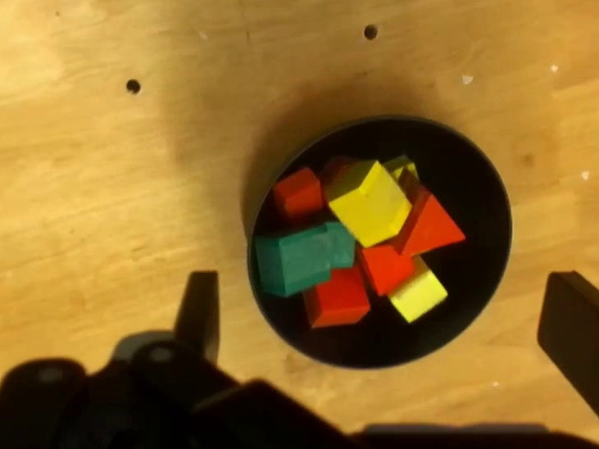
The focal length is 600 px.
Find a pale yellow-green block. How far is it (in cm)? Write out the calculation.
Pixel: (369, 204)
Opposite edges: (342, 171), (396, 233)
Apparent size = √((396 − 342)² + (233 − 171)²) = 82 px
Real size ≈ 5.3 cm
Depth = focal length × real size / apparent size = 600 × 5.3 / 82 = 38.8 cm
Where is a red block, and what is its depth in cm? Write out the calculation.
Pixel: (336, 300)
Opposite edges: (306, 303), (366, 292)
Apparent size = √((366 − 306)² + (303 − 292)²) = 61 px
Real size ≈ 4.2 cm
Depth = focal length × real size / apparent size = 600 × 4.2 / 61 = 41.3 cm
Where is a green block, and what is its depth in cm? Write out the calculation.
Pixel: (292, 255)
Opposite edges: (258, 269), (328, 255)
Apparent size = √((328 − 258)² + (269 − 255)²) = 71 px
Real size ≈ 4.8 cm
Depth = focal length × real size / apparent size = 600 × 4.8 / 71 = 40.6 cm
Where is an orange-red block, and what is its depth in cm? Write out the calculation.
Pixel: (299, 189)
Opposite edges: (277, 209), (321, 185)
Apparent size = √((321 − 277)² + (209 − 185)²) = 50 px
Real size ≈ 3.3 cm
Depth = focal length × real size / apparent size = 600 × 3.3 / 50 = 39.6 cm
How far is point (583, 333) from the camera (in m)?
0.140
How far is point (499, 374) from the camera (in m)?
0.502
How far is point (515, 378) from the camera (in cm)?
50.5
